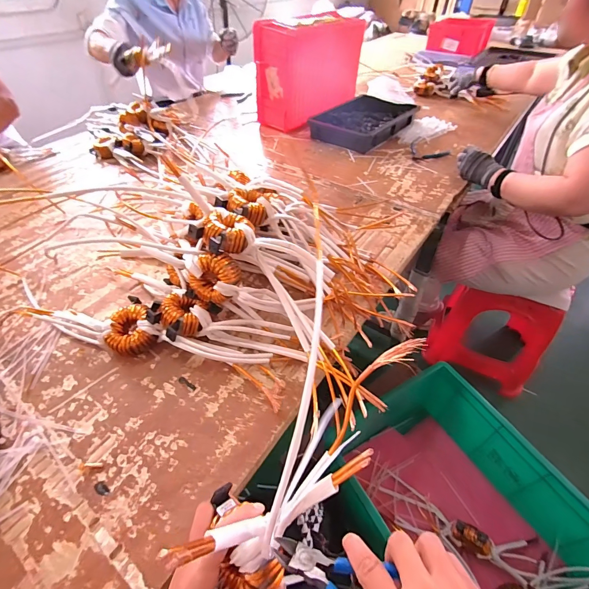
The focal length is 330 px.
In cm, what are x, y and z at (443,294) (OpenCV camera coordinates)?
(63.8, 0.1, 142.0)

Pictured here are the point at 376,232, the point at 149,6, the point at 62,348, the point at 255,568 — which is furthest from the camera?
the point at 149,6

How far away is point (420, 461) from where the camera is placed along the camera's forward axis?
0.91 metres

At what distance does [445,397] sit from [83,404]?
2.796ft

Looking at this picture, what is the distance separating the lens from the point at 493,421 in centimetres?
81.4

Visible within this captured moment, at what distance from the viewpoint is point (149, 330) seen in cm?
50.4

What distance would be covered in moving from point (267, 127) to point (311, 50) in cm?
26.2

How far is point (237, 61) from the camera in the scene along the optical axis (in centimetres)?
240.5

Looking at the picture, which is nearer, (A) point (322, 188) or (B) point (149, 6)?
(A) point (322, 188)

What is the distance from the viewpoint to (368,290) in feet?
1.90

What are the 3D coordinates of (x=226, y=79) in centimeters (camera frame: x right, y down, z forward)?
(-35.2, -111.0, 171.0)

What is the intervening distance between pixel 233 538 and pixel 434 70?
170.0 cm

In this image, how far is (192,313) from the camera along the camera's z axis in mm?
504

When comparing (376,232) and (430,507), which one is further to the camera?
(430,507)

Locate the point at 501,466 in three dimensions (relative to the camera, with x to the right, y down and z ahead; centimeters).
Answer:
(51.5, 42.8, 82.3)

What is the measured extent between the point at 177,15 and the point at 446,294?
5.052 feet

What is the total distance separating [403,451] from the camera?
3.062 feet

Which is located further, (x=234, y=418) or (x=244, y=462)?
(x=234, y=418)

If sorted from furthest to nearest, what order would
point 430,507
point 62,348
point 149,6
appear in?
point 149,6 > point 430,507 > point 62,348

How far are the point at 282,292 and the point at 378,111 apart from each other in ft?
3.23

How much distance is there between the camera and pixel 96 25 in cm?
110.4

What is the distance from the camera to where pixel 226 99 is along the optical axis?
1392 millimetres

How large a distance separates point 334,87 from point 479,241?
717 millimetres
